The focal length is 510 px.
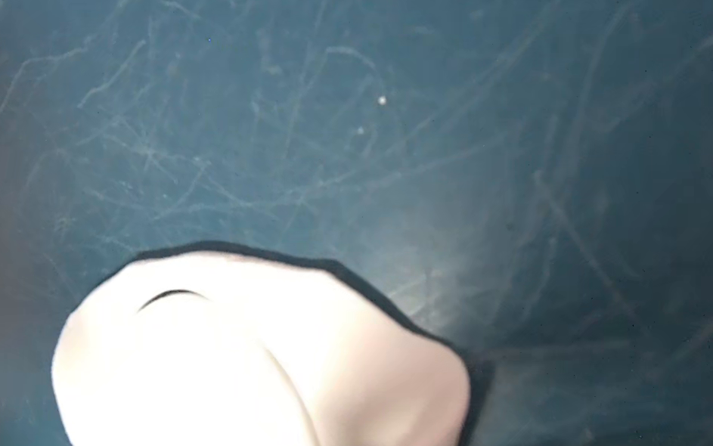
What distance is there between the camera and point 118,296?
0.438ft

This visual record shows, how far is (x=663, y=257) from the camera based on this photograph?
0.072 metres

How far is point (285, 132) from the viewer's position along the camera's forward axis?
0.099 meters

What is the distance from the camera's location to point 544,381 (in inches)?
3.32

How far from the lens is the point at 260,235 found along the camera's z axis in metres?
0.108

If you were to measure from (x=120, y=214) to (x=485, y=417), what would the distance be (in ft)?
0.326

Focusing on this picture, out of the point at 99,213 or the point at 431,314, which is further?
the point at 99,213

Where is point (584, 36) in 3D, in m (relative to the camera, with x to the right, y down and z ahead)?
(0.031, -0.023, 0.072)

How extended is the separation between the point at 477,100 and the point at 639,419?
52mm

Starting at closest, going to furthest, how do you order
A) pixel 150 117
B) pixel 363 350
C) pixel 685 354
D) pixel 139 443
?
1. pixel 685 354
2. pixel 363 350
3. pixel 150 117
4. pixel 139 443

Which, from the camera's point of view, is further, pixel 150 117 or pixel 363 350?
pixel 150 117

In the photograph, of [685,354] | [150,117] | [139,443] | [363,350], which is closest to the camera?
[685,354]

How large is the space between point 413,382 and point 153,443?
8.7cm

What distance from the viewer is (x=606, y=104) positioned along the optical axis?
7.2cm

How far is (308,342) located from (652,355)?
0.060m

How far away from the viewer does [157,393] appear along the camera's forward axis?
0.131 metres

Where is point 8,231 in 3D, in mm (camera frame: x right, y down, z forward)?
(-112, 3, 160)

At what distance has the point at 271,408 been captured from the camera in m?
0.110

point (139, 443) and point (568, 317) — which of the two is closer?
point (568, 317)

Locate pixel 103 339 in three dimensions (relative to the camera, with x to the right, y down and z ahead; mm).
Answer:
(-72, 31, 141)

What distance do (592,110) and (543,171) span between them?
0.010m

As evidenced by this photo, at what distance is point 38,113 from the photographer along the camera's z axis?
13.9 cm

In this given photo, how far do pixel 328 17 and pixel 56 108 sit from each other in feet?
0.283
